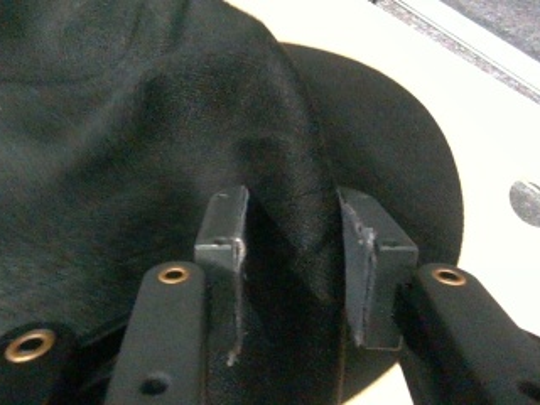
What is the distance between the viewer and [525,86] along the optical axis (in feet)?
3.533

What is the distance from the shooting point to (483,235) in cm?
33.3

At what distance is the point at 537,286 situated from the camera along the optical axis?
0.319 metres

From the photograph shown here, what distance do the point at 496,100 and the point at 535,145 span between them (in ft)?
0.184

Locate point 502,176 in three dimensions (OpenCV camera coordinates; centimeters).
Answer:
(21.4, -2.4, 34.8)

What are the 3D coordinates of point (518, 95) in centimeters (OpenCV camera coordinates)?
(24.3, -10.5, 36.9)

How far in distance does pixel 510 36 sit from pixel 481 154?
3.386 feet

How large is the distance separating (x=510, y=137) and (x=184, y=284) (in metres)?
0.386

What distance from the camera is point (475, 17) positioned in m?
1.142

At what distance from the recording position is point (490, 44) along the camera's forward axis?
1116mm

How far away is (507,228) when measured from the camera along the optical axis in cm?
33.4

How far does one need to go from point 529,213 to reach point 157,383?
1.244 ft

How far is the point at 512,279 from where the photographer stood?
1.056 ft

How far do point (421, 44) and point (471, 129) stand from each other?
0.104 meters

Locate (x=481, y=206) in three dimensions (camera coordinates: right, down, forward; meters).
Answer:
(0.192, 0.004, 0.341)

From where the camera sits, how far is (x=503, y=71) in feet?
3.579

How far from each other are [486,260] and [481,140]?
115mm

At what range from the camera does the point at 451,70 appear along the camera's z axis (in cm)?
37.9
